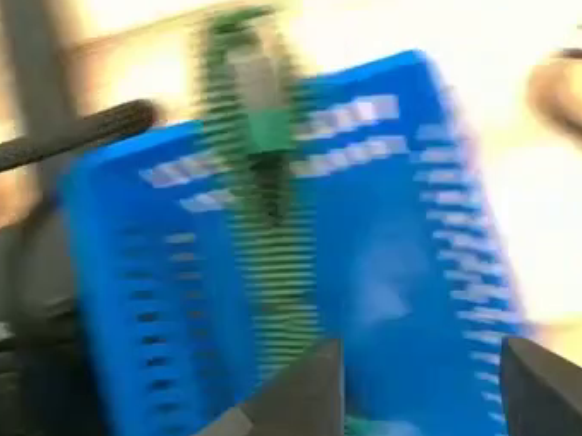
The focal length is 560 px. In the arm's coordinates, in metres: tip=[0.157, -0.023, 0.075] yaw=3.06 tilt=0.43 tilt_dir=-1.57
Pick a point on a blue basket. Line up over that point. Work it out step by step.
Blue basket: pixel (389, 281)
Going straight down, the gripper lands at: (414, 341)
Error right in the image ≈ -0.009 m
Error up in the image ≈ 0.021 m
Image right, in the arm's axes = (cos(yaw), sin(yaw)) = (cos(3.06), sin(3.06)) = (-0.997, 0.082)
Image up, in the arm's axes = (-sin(yaw), cos(yaw)) = (-0.082, -0.997)
Move = error right × image right + error up × image up = -0.009 × (-0.997, 0.082) + 0.021 × (-0.082, -0.997) = (0.007, -0.022) m
New position = tip + move = (0.157, -0.023) + (0.007, -0.022) = (0.164, -0.045) m
Length of the move = √(0.007² + (-0.022)²) = 0.023 m
Lined up before the move (within 0.02 m)? 0.023 ≥ 0.02, so no
